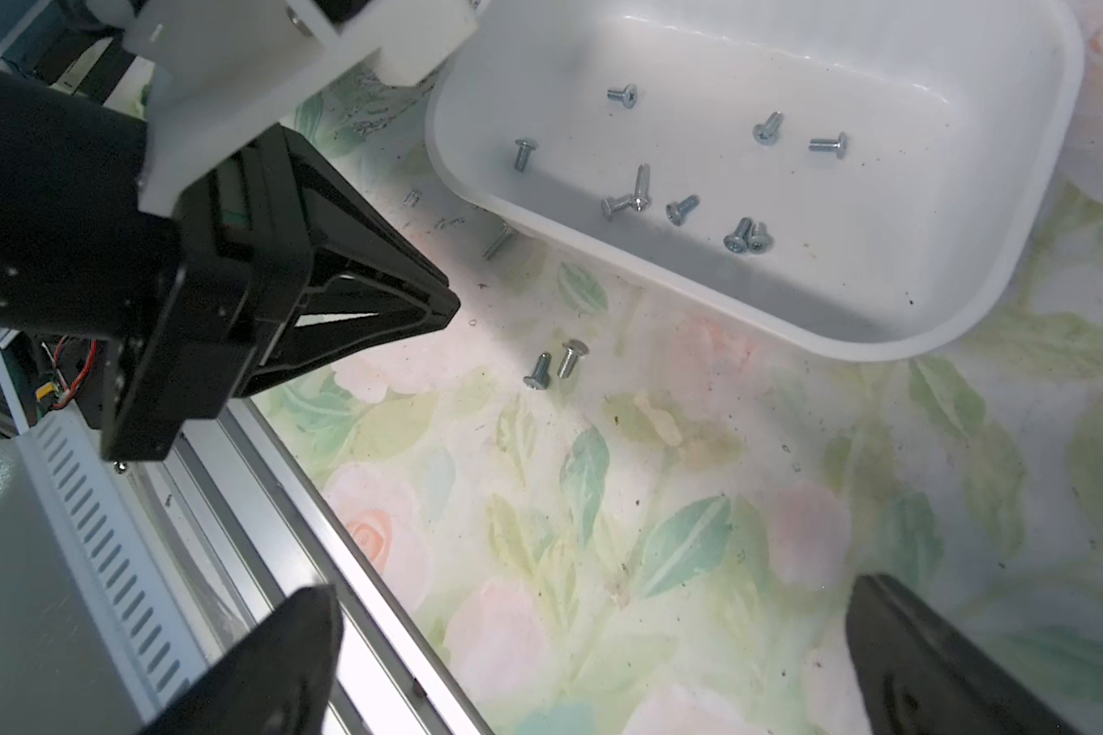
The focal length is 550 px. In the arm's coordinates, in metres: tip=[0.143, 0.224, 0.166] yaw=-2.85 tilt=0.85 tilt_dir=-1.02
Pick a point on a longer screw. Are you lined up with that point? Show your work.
Longer screw: at (736, 241)
Where the gripper would land, going straight down: (681, 542)
Offset right in the picture ≈ 0.035 m
Offset up in the picture ≈ 0.127 m
Picture right, in the arm's axes = (cos(yaw), sin(yaw)) = (cos(-2.85), sin(-2.85)) = (-0.958, -0.287)
Picture up, in the arm's axes = (-sin(yaw), cos(yaw)) = (0.287, -0.958)
Move = offset right × picture right + offset up × picture up = 0.035 × (-0.958, -0.287) + 0.127 × (0.287, -0.958) = (0.003, -0.132) m
Goal = tip + move = (0.143, 0.224) + (0.003, -0.132) = (0.146, 0.092) m
Length of the move = √(0.003² + (-0.132)²) = 0.132 m
Lined up (within 0.02 m)? 0.132 ≥ 0.02, so no
